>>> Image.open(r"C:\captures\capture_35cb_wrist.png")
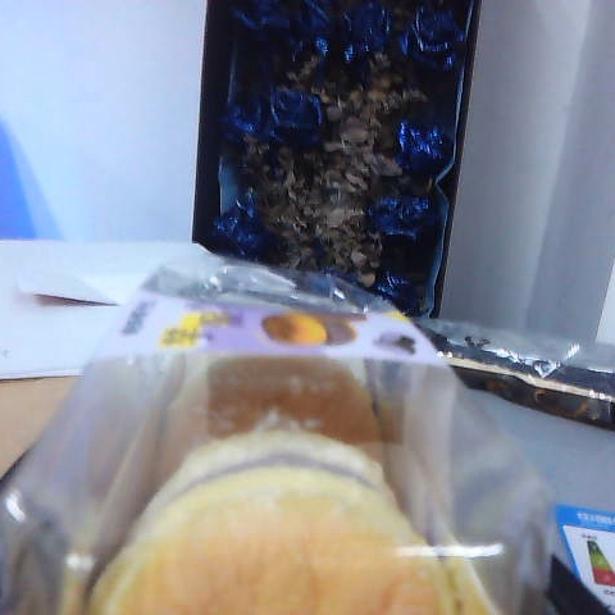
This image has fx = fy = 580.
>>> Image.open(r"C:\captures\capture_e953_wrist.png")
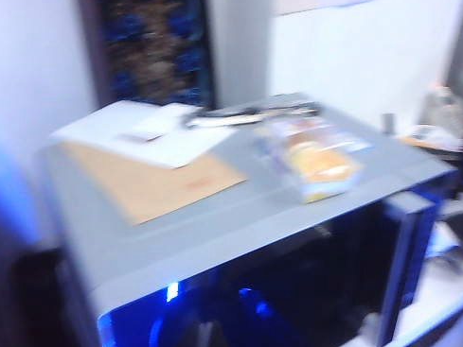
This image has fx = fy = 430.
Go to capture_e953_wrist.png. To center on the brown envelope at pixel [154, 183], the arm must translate left.
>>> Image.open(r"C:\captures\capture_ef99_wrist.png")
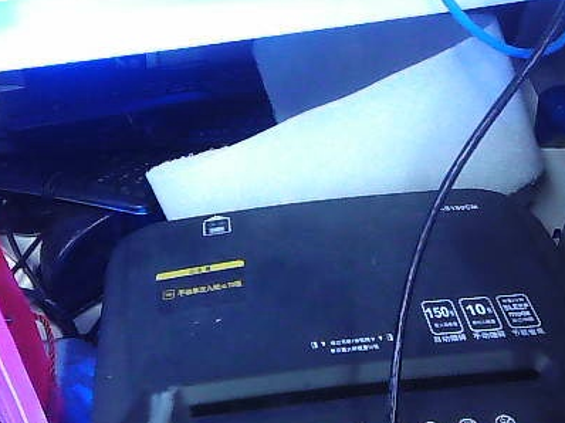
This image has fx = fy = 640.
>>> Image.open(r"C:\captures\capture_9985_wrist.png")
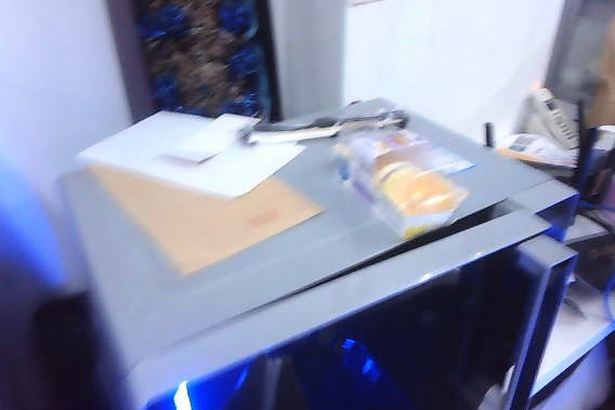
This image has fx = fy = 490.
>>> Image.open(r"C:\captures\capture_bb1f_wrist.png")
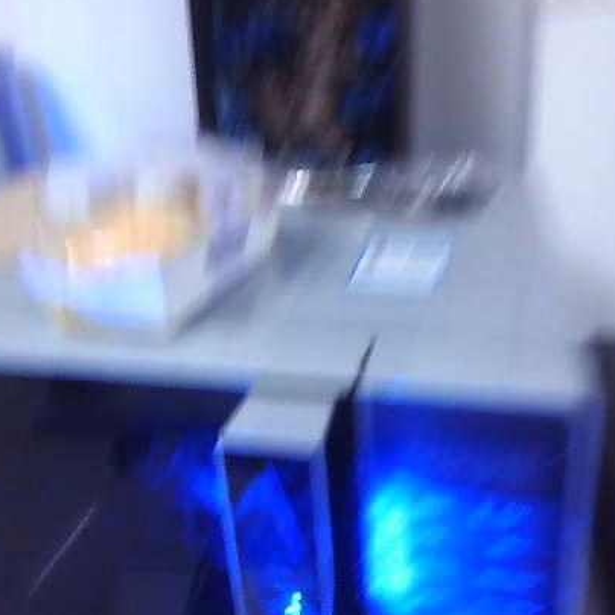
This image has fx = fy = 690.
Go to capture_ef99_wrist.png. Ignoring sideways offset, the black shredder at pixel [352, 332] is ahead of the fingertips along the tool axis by 0.236 m.
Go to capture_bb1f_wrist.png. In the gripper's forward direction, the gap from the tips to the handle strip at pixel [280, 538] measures 0.105 m.
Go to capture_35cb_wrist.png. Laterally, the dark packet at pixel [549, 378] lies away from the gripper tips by 0.092 m right.
